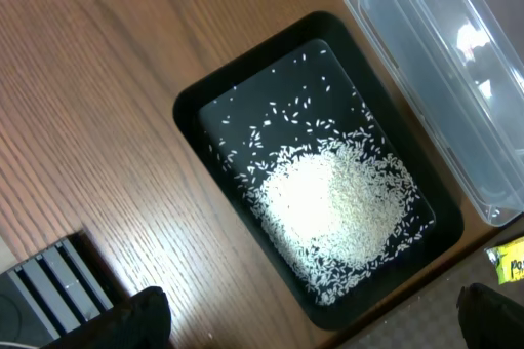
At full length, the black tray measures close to 28.8 cm.
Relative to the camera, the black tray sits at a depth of 34.9 cm.
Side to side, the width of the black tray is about 19.9 cm.
